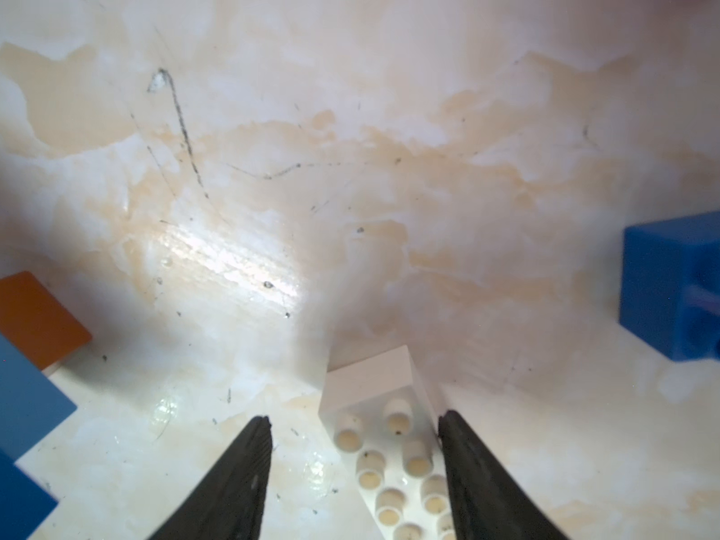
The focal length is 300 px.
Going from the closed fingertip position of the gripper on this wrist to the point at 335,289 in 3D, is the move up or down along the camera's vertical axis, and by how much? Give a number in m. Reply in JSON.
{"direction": "up", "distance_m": 0.042}

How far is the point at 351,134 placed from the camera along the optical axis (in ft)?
0.291

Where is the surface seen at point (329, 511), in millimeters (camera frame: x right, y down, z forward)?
(-13, 98, 134)

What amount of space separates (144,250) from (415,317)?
9.6 centimetres

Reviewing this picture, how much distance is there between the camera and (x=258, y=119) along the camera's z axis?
89 millimetres

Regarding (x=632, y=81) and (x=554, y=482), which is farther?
(x=554, y=482)

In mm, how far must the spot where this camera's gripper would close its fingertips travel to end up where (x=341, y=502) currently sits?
57

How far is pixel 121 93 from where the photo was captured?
0.292 ft

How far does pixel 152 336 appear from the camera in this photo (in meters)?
0.113

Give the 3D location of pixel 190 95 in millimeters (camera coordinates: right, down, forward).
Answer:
(-51, -48, 88)

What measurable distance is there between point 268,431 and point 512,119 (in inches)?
4.71

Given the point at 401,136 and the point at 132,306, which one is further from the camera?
the point at 132,306

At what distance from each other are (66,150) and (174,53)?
0.155 feet

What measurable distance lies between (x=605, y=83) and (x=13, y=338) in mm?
192

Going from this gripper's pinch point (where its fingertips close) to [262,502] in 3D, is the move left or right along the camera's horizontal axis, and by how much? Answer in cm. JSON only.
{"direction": "left", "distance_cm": 3.1}

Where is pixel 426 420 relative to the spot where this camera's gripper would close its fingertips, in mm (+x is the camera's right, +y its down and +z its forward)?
(20, -7, -6)

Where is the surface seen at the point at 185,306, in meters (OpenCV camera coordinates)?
(-0.063, 0.012, 0.109)

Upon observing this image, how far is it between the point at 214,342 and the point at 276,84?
8.5 cm

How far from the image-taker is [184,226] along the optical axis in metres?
0.100

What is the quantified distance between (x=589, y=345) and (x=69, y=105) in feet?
0.598

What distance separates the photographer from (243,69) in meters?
0.085

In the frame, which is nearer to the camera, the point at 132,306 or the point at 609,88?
the point at 609,88

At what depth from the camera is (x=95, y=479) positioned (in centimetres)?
13.7

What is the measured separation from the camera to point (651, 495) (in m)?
0.121

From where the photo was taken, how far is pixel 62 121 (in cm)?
9.2
